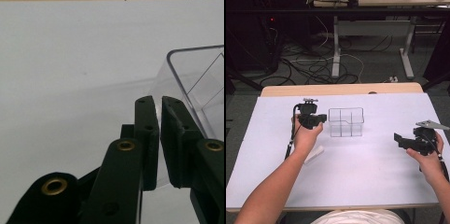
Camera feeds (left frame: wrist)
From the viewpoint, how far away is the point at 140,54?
24.0 cm

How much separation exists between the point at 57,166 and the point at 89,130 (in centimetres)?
3.9

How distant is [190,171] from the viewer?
77 mm

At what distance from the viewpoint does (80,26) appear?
9.67 inches

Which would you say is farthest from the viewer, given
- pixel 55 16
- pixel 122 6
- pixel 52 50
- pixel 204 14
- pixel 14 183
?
pixel 204 14

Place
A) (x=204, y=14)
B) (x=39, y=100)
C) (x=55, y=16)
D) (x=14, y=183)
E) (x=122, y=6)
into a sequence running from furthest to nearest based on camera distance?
(x=204, y=14) > (x=122, y=6) > (x=55, y=16) > (x=39, y=100) > (x=14, y=183)

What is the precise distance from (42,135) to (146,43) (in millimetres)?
156

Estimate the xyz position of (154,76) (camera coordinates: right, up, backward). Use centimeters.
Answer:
(4.7, 4.0, -22.9)

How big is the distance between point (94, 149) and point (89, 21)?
0.503 ft

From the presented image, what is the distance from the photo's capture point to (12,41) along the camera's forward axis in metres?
0.224

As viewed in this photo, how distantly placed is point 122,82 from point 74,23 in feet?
0.298

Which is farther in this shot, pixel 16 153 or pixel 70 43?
pixel 70 43

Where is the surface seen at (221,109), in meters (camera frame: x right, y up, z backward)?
(0.122, 0.003, -0.221)

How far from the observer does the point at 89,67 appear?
0.729ft

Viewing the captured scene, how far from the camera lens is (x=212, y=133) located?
8.06 inches

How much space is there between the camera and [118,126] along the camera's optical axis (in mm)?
196

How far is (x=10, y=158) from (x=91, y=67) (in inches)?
4.37

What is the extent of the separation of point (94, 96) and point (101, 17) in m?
0.110

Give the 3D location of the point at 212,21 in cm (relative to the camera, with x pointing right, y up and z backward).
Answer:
(14.7, 13.2, -28.9)

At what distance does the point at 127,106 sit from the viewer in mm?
207

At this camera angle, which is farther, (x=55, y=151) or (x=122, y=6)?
(x=122, y=6)

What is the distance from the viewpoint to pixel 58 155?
0.178 metres

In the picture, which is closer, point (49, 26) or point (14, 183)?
point (14, 183)
